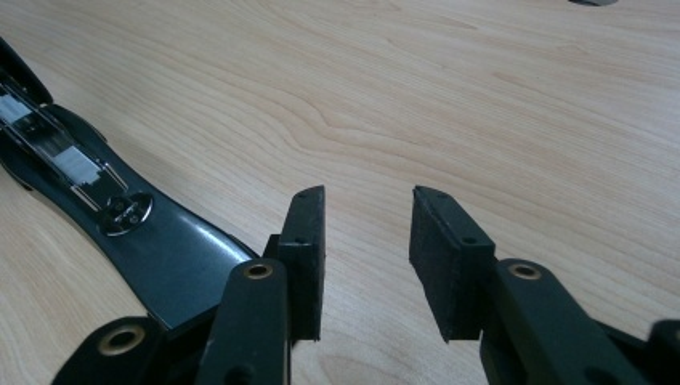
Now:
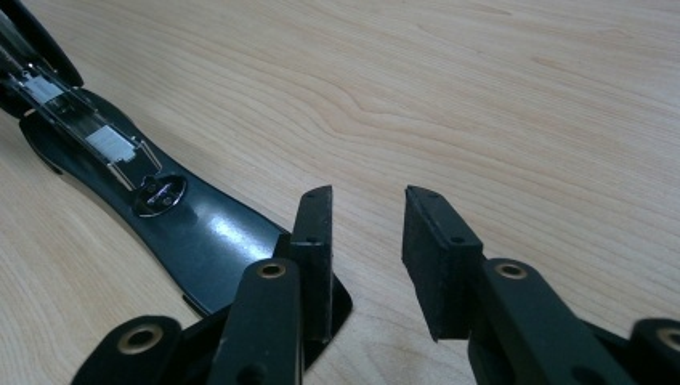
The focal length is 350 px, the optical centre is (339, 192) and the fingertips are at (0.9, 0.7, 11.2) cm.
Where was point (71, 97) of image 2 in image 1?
[39, 116]
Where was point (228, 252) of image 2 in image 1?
[194, 268]
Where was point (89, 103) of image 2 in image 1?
[55, 123]
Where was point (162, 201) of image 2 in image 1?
[129, 219]
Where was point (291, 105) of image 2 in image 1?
[260, 120]
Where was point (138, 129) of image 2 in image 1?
[108, 145]
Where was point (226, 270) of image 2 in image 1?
[192, 286]
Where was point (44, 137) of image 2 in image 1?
[13, 154]
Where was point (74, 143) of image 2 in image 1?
[42, 162]
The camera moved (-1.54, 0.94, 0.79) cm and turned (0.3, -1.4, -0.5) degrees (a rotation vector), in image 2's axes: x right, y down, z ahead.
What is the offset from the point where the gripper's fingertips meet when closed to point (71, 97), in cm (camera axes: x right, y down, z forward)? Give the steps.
Same point in image 1: (39, 116)
Lens distortion: small
Corrected for the turn = (39, 116) rotated by (-0.3, 1.4, 0.5) degrees = (55, 117)
Parallax in y = 117 − 97 = 20 px
Pixels from centre = 117 − 192 = -75 px
Depth = (focal length × move down − pixels from centre × move ahead) ÷ parallax = (350 × 0.94 − (-75) × 0.79) ÷ 20 = (329 − (-59.25)) ÷ 20 = 388.25 ÷ 20 = 19.4 cm
Right of the camera = (x − centre x) × depth ÷ focal length = (71 − 339) × 19.4 ÷ 350 = -14.9 cm
Down from the camera = (y − centre y) × depth ÷ focal length = (97 − 192) × 19.4 ÷ 350 = -5.3 cm
Offset = (right, down, depth) − fingertips = (-14.9, -5.3, 19.4) − (0.9, 0.7, 11.2) = (-15.8, -6.0, 8.2) cm
Would the fingertips close on that exact spot? no
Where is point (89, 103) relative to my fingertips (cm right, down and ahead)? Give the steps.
Same point in image 1: (55, 123)
Lens distortion: small
Corrected for the turn = (55, 123) rotated by (-0.3, 1.4, 0.5) degrees = (70, 124)
Parallax in y = 124 − 103 = 21 px
Pixels from centre = 124 − 192 = -68 px
Depth = (focal length × move down − pixels from centre × move ahead) ÷ parallax = (350 × 0.94 − (-68) × 0.79) ÷ 21 = (329 − (-53.72)) ÷ 21 = 382.72 ÷ 21 = 18.2 cm
Right of the camera ≈ -13.2 cm
Down from the camera ≈ -4.7 cm
Offset = (right, down, depth) − fingertips = (-13.2, -4.7, 18.2) − (0.9, 0.7, 11.2) = (-14.1, -5.4, 7.0) cm
Would the fingertips close on that exact spot? no
